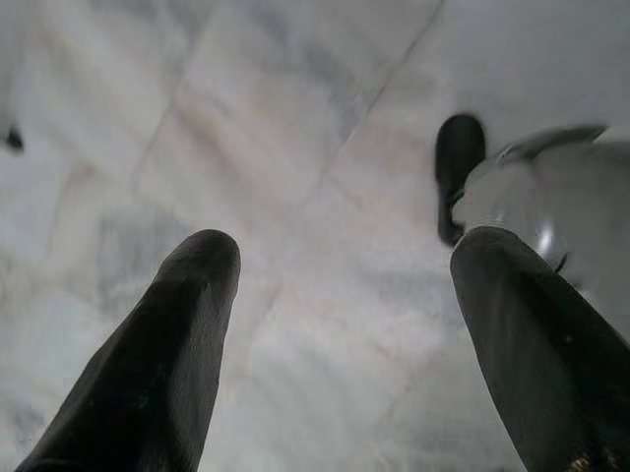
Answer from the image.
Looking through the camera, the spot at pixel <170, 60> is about five hundred ninety-nine millimetres away.
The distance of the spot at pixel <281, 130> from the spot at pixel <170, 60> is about two hundred millimetres.
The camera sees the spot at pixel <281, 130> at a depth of five hundred ninety-eight millimetres.
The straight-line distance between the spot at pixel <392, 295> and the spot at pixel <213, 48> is four hundred sixty-two millimetres.
